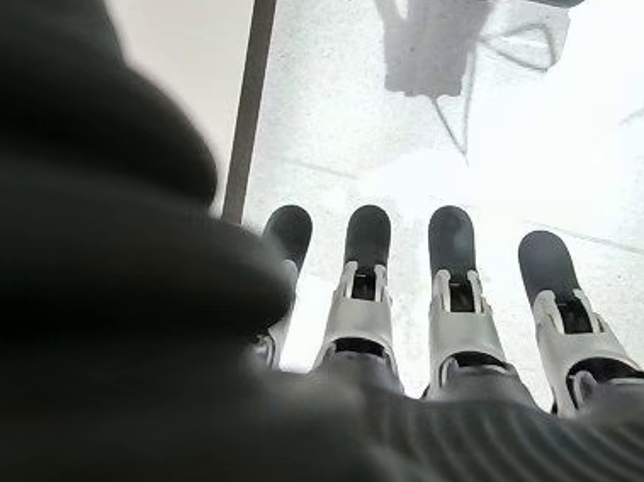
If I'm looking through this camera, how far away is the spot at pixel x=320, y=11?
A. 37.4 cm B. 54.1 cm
B. 54.1 cm
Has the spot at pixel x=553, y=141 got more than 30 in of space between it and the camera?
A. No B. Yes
A. No
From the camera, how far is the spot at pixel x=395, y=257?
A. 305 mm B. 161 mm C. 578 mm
C. 578 mm
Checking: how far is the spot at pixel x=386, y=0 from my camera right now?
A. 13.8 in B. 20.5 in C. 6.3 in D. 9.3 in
B. 20.5 in
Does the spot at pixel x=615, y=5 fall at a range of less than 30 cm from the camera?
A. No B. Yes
A. No
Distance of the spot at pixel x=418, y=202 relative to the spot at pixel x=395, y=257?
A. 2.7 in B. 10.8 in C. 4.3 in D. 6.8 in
A. 2.7 in
